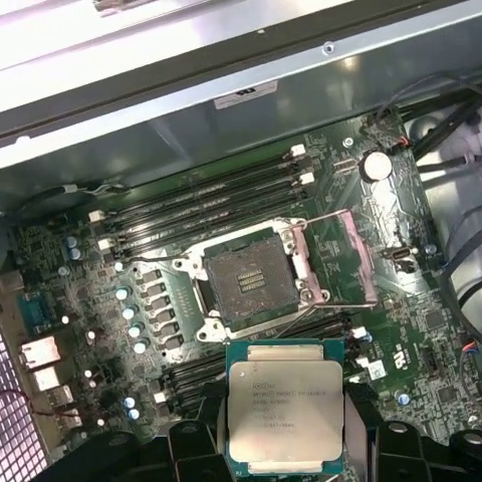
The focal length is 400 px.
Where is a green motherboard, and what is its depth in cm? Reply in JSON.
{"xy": [330, 251], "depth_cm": 29.8}
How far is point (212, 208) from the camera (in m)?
0.292
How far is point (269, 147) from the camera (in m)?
0.291
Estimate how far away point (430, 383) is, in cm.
30.3
